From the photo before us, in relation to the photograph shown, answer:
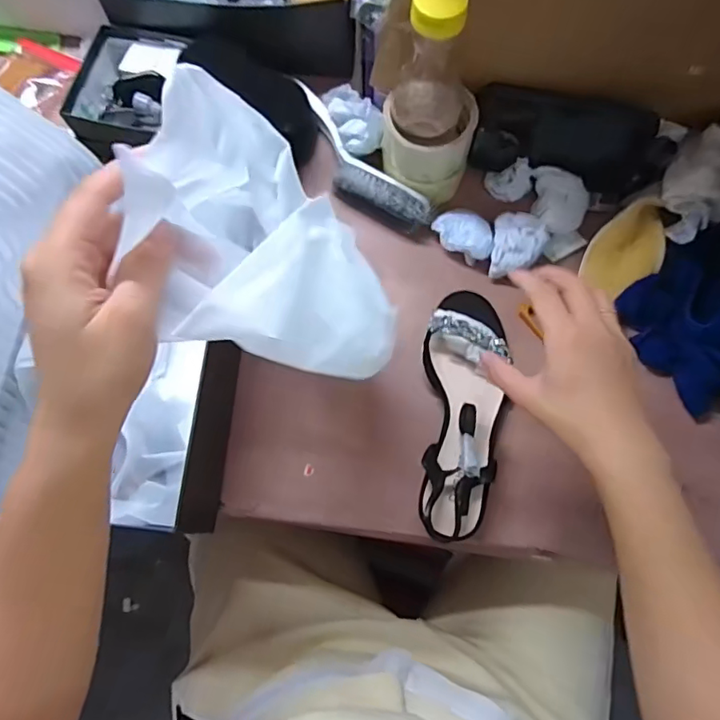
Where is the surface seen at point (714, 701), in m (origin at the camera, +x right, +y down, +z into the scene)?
(0.190, 0.183, 0.283)

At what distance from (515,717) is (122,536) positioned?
2.755 ft

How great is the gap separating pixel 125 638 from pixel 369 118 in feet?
3.491

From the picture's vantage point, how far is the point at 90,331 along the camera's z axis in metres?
0.226

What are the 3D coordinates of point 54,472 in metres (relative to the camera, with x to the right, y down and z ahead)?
(-0.139, 0.051, 0.240)

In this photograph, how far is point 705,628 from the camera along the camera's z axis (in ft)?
0.962

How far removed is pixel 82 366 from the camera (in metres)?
0.227

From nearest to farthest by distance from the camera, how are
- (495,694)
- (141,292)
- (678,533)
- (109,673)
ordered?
(141,292) → (678,533) → (495,694) → (109,673)

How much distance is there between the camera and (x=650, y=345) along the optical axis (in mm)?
486

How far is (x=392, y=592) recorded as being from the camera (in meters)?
0.605

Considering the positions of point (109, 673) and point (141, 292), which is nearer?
point (141, 292)

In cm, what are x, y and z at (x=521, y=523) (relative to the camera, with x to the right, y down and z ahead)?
(14.1, 14.3, 46.1)

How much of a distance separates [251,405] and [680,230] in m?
0.435

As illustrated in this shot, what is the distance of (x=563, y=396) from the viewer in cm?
34.1

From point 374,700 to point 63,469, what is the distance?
290mm

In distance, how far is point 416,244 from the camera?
21.20 inches

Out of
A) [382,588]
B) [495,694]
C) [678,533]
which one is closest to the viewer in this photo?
[678,533]

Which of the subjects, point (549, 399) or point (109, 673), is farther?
point (109, 673)

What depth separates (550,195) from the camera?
0.520 m

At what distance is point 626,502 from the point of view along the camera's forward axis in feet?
1.056

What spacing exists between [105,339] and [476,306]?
0.356m

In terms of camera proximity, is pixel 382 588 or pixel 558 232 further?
pixel 382 588

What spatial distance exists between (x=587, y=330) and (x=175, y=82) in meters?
0.273
